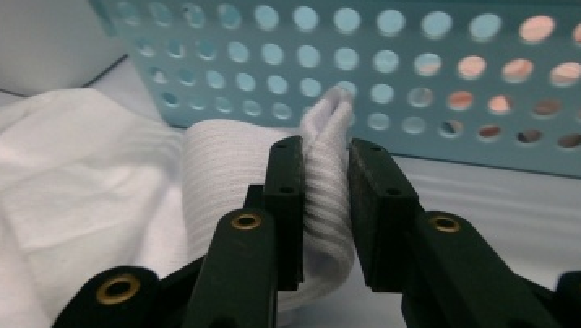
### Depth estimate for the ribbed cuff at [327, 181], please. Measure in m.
0.095 m, roughly.

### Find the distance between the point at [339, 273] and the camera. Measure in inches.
Approximately 3.6 in.

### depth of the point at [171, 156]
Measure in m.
0.184 m.

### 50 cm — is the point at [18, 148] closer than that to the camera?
yes

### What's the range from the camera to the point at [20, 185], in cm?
It's about 18.1 cm away.

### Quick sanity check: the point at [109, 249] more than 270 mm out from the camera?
no

